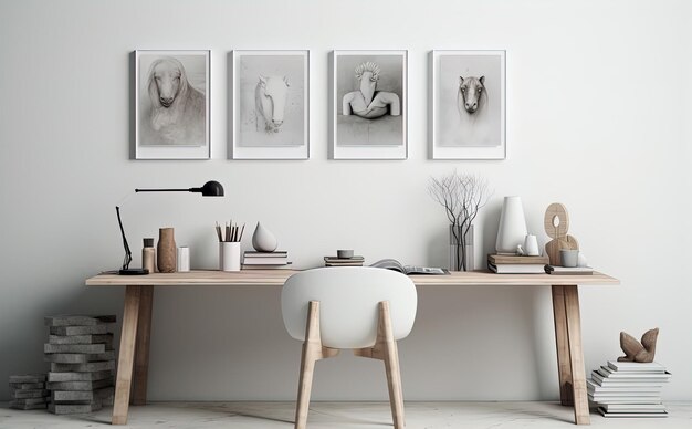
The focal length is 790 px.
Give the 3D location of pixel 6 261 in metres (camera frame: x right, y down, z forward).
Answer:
(-1.74, 0.24, 4.06)

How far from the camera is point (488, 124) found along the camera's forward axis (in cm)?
404

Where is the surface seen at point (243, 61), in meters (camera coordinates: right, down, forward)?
(-0.52, -0.78, 4.03)

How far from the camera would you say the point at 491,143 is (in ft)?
13.2

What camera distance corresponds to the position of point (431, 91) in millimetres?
4039

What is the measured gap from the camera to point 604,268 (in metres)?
4.07

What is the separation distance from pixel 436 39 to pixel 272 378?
6.33 feet

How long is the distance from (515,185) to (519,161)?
120 millimetres

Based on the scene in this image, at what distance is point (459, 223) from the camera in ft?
13.2

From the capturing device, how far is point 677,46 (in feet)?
13.3

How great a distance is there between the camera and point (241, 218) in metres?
4.06

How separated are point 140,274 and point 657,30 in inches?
112

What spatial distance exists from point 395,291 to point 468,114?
4.19ft

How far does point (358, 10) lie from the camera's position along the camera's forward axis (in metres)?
4.05

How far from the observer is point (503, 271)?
12.3 feet

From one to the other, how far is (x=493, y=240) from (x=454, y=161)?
45 cm

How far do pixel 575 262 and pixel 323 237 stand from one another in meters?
1.24

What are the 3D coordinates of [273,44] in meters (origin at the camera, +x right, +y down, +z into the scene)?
(-0.37, -0.87, 4.05)
